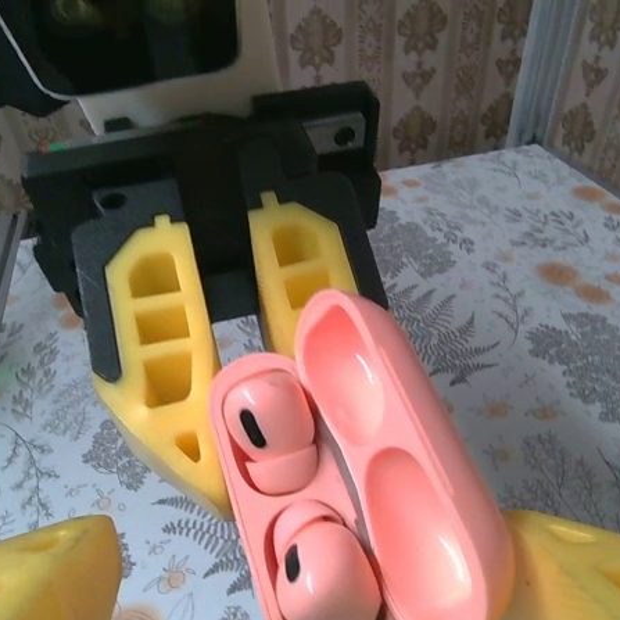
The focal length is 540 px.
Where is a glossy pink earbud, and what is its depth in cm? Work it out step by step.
Position in the image: (326, 581)
Opposite edges: (277, 601), (366, 556)
Apparent size = √((366 - 277)² + (601 - 556)²) = 100 px
Actual size ≈ 1.5 cm
Distance = focal length × actual size / apparent size = 540 × 1.5 / 100 = 8.1 cm
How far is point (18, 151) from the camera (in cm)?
66.2
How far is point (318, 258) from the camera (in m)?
0.123
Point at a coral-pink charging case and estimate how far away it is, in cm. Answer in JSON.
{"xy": [425, 513], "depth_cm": 8.1}
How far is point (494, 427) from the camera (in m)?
0.405
